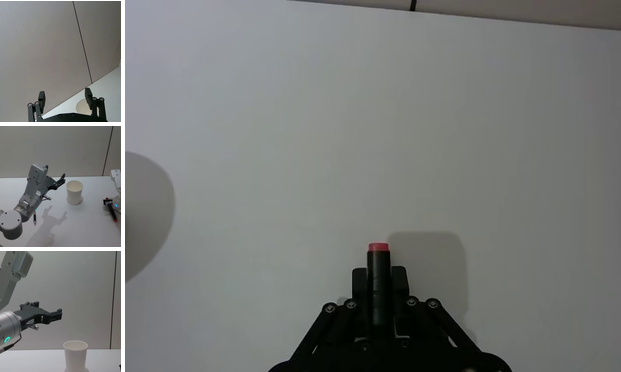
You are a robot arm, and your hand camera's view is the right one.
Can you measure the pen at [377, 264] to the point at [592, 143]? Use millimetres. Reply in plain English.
The distance separating the pen at [377, 264] and the point at [592, 143] is roughly 199mm.
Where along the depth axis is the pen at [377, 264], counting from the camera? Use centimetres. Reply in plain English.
Measured from the camera, the pen at [377, 264] is 15.5cm away.
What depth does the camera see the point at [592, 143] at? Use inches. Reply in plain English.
The z-distance from the camera to the point at [592, 143] is 9.2in.
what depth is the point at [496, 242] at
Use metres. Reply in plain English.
The camera sees the point at [496, 242] at a depth of 0.203m.
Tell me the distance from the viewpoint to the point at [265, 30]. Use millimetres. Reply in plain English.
The estimated depth of the point at [265, 30] from the camera is 255mm.
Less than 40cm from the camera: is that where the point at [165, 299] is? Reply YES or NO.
YES
